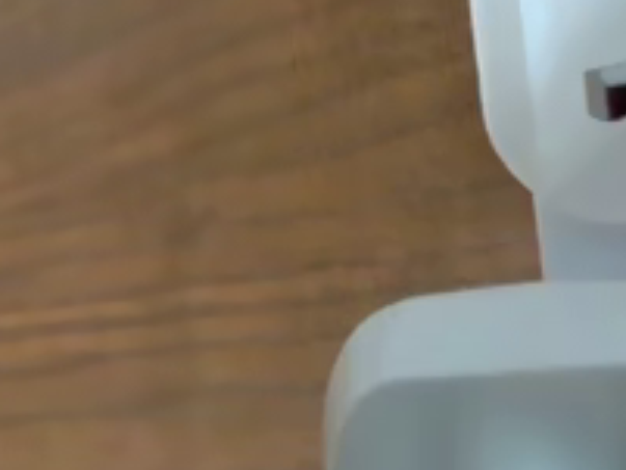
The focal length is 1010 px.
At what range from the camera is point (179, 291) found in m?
0.190

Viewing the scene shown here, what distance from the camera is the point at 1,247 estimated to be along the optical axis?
0.222 m

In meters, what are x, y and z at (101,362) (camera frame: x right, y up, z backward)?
(-0.040, -0.025, -0.204)

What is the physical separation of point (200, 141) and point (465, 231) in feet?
0.184

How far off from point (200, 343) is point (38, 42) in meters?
0.070

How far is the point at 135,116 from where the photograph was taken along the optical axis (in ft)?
0.642

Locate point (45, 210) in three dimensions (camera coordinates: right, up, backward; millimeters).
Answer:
(-52, 4, -213)

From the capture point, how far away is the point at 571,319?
86 millimetres

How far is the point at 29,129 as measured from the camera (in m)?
0.214

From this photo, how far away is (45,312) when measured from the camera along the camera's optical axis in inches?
8.42

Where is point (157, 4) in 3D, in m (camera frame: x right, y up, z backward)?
(-0.026, 0.040, -0.191)

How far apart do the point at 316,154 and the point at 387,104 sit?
16mm

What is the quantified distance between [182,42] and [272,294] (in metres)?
0.048

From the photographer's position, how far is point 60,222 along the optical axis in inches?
8.27

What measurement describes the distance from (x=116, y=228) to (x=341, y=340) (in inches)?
2.18

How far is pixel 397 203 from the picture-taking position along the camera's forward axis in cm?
15.9

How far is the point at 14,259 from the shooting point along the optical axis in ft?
0.720

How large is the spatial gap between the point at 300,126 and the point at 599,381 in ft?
0.323
